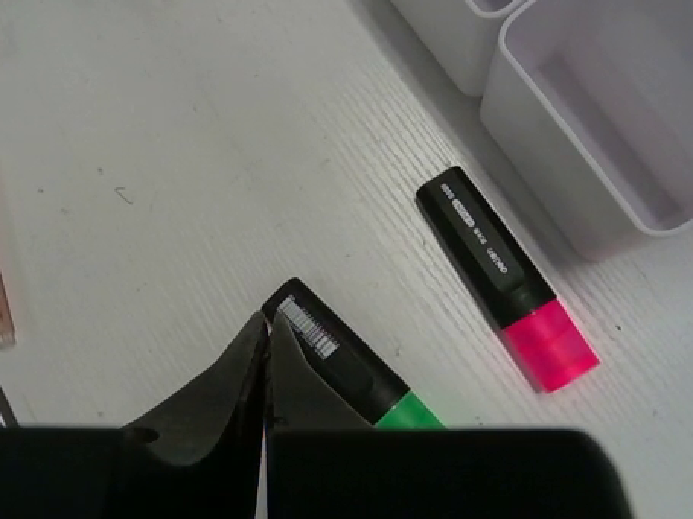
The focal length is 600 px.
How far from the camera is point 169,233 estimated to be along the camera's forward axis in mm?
294

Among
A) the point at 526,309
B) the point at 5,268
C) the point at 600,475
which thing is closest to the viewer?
the point at 600,475

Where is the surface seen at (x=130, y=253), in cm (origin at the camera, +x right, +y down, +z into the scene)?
(-11.0, -0.3, 29.4)

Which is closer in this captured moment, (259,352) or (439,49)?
(259,352)

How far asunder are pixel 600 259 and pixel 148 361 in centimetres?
21.2

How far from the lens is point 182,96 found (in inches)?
11.99

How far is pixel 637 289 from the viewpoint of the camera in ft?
0.886

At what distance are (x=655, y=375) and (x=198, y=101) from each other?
0.815 feet

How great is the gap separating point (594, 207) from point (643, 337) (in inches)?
2.95

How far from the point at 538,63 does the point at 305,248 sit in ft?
0.444

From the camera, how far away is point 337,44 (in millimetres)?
301

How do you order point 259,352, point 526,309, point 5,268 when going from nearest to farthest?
1. point 259,352
2. point 526,309
3. point 5,268

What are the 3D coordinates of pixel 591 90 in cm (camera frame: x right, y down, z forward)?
(11.0, -7.6, 27.8)

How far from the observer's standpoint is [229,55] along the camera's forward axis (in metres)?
0.305

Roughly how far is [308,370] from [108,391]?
21.4 cm

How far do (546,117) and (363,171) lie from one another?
95mm

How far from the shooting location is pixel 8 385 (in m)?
0.290

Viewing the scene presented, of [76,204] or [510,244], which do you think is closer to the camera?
[510,244]

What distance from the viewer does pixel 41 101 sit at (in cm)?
31.2

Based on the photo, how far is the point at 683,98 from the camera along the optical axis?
22.5 cm

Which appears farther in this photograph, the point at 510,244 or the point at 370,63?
the point at 370,63

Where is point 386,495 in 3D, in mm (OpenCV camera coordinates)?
(2, 12, 32)

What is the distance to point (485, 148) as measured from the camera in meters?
0.286
